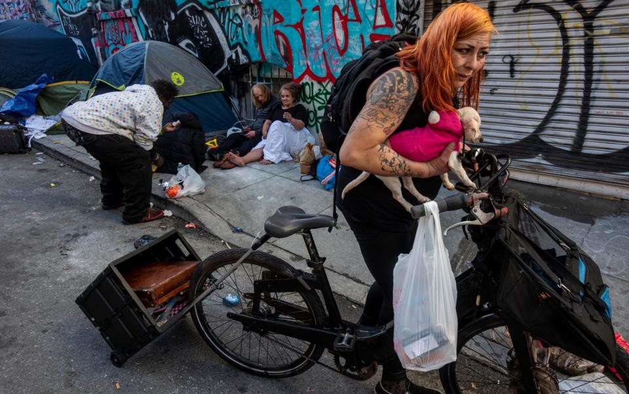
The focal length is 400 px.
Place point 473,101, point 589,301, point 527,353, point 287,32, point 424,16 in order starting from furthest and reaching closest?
point 287,32
point 424,16
point 473,101
point 527,353
point 589,301

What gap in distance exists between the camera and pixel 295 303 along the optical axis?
7.99 feet

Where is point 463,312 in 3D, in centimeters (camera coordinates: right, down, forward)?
(67, 52, 179)

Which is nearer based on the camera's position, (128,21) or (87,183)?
(87,183)

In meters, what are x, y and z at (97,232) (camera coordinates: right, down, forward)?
(-2.34, 0.38, 4.26)

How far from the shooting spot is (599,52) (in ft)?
14.1

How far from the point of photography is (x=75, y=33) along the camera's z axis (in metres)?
12.1

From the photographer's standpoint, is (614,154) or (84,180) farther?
(84,180)

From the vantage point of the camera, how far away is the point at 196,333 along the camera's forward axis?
2793mm

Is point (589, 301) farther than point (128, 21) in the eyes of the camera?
No

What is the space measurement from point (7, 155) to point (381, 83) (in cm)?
805

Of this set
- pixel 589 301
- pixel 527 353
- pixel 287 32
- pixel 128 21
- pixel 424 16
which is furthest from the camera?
pixel 128 21

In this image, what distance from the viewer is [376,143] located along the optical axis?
160 cm

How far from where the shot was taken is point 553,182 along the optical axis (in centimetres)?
489

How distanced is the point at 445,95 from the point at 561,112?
156 inches

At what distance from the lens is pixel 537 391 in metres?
1.78

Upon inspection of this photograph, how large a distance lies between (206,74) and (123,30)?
423 cm

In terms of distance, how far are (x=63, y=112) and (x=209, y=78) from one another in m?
3.84

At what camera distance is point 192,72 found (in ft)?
24.1

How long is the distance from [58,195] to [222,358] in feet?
13.6

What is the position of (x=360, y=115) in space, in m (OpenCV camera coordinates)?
(0.19, -0.33, 1.59)

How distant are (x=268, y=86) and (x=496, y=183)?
6.46m

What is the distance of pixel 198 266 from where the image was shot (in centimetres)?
236
